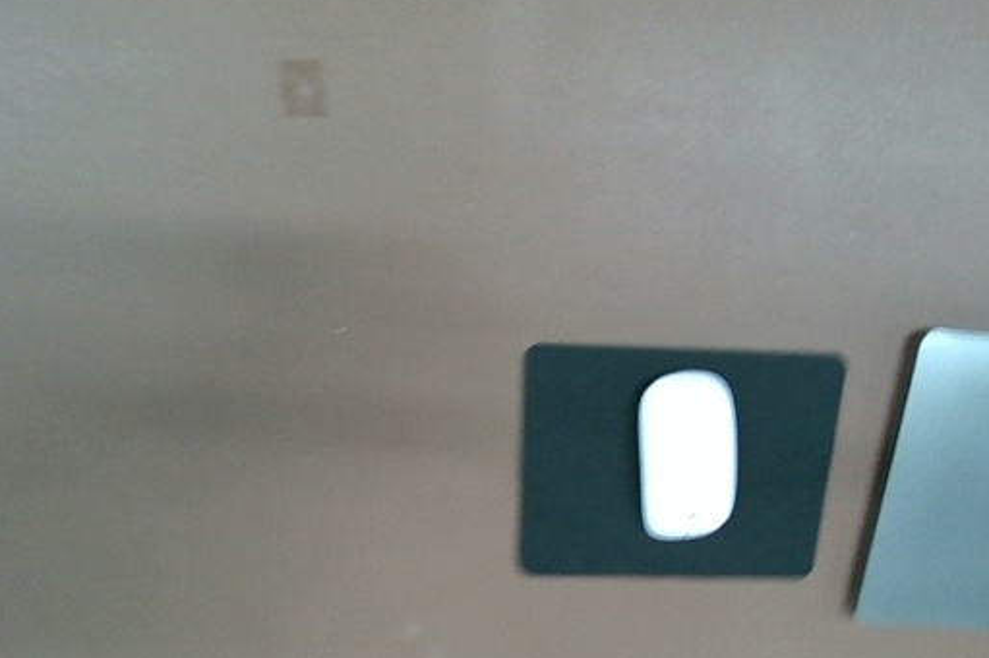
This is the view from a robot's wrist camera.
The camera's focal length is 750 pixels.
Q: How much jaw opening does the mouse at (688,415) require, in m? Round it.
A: roughly 0.06 m
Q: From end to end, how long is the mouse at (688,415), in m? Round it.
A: roughly 0.11 m
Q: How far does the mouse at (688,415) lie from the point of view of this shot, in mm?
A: roughly 470 mm
